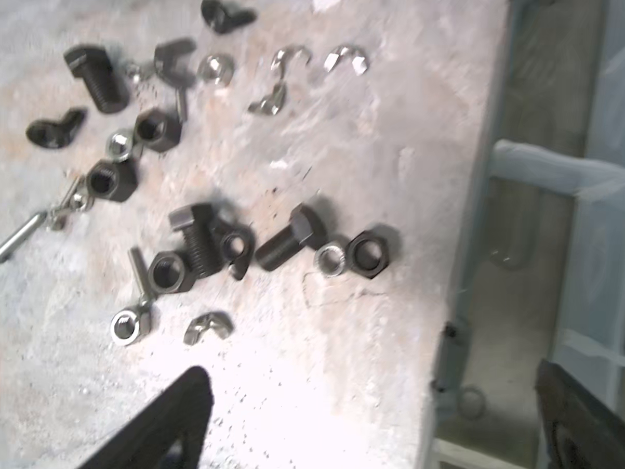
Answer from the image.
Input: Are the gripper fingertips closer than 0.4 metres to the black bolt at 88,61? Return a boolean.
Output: True
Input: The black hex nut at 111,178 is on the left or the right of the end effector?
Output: Left.
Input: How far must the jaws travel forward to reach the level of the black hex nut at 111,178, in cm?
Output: About 14.5 centimetres.
